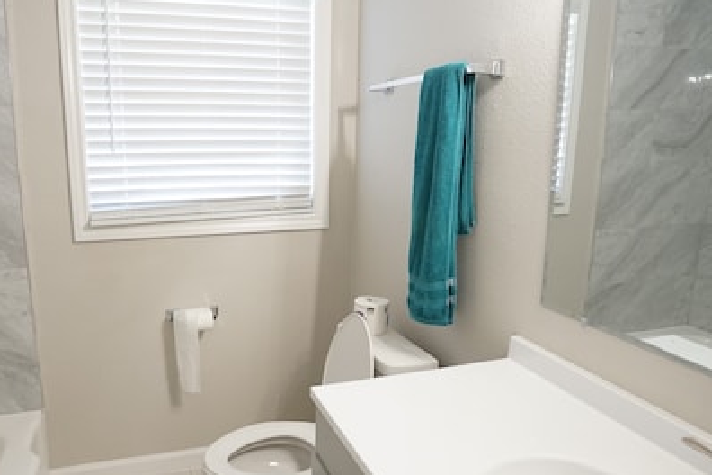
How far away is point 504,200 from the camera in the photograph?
1480 millimetres

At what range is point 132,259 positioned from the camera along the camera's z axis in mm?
1964

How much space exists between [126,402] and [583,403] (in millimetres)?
1735

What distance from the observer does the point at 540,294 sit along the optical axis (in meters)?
1.39

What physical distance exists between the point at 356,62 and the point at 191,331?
1346 mm

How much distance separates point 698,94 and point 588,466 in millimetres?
712

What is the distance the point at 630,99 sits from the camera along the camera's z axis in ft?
3.78

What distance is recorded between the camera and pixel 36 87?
5.60ft

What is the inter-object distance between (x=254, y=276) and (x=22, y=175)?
1.01m

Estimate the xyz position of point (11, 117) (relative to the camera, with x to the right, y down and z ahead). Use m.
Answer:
(-1.21, -0.42, 1.59)

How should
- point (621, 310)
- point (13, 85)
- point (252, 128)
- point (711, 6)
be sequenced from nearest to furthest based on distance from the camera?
point (711, 6) < point (621, 310) < point (13, 85) < point (252, 128)

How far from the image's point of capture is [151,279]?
2009mm

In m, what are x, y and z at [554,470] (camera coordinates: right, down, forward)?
(0.37, 0.44, 1.05)

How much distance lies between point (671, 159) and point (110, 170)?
177cm

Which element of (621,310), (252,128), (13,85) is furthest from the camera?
(252,128)

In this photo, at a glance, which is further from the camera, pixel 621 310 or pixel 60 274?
pixel 60 274

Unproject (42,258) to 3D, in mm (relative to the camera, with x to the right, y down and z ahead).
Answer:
(-1237, 82, 1815)

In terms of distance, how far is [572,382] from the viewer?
1.28 m

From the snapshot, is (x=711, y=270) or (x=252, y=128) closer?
(x=711, y=270)

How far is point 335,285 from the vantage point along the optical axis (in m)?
2.36

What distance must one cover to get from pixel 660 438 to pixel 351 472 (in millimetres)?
599

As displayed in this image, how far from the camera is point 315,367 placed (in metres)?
2.40
